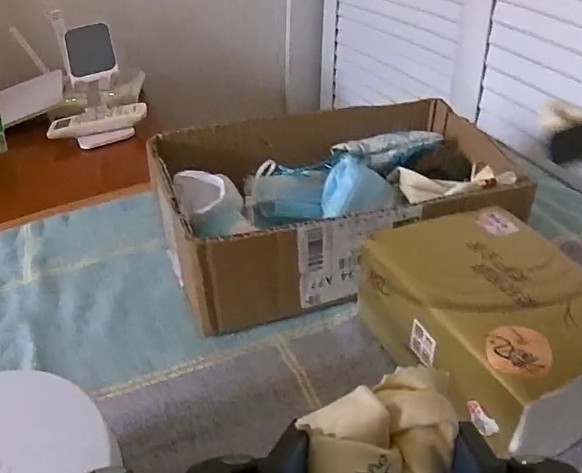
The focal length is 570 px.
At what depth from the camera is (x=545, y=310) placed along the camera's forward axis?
0.791 ft

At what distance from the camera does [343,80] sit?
978mm

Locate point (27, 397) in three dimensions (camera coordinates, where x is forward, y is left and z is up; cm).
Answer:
(19.9, 10.5, -5.9)

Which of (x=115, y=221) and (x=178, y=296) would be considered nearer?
(x=178, y=296)

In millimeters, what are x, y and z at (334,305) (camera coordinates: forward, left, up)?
(342, -26, -41)

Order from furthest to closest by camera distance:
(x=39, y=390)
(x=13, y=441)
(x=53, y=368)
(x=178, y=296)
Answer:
1. (x=178, y=296)
2. (x=53, y=368)
3. (x=39, y=390)
4. (x=13, y=441)

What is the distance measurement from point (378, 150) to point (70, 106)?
562 millimetres

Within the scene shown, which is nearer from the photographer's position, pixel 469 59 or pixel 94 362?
pixel 94 362

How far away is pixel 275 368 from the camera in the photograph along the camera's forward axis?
303 millimetres

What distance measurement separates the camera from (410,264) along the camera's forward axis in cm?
27.7

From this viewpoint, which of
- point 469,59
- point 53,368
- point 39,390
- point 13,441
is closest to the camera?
point 13,441

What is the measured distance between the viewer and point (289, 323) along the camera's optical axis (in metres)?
0.332

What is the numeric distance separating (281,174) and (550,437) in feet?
0.811

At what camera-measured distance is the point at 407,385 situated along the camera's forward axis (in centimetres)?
14.5

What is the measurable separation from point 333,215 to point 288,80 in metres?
0.775

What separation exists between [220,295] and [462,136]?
8.90 inches

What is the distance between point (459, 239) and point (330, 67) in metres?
0.785

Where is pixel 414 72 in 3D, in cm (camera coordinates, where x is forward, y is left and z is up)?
(76.4, -16.6, 23.2)

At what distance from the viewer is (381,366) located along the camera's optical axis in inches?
11.77

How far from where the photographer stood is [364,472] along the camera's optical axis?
0.124 meters

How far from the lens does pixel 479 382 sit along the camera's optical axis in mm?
225

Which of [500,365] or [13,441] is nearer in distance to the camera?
[13,441]

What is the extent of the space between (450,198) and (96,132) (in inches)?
21.04
